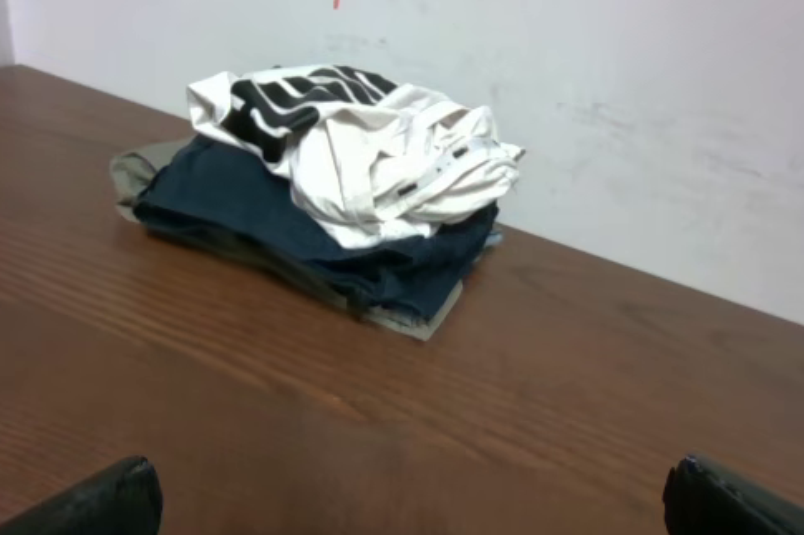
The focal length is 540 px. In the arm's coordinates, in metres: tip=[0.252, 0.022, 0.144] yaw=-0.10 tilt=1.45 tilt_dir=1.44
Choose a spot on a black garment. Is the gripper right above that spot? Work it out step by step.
Black garment: pixel (216, 192)
Spot straight below the gripper: below the picture
Error right in the picture ≈ -0.115 m
Error up in the picture ≈ 0.288 m
Picture right, in the arm's axes = (cos(yaw), sin(yaw)) = (cos(-0.10), sin(-0.10)) = (0.995, -0.100)
Picture up, in the arm's axes = (-sin(yaw), cos(yaw)) = (0.100, 0.995)
Move = error right × picture right + error up × picture up = -0.115 × (0.995, -0.100) + 0.288 × (0.100, 0.995) = (-0.086, 0.298) m
New position = tip + move = (0.252, 0.022) + (-0.086, 0.298) = (0.166, 0.320) m
Distance to move = √((-0.086)² + 0.298²) = 0.310 m
Lined up (within 0.02 m)? 0.310 ≥ 0.02, so no
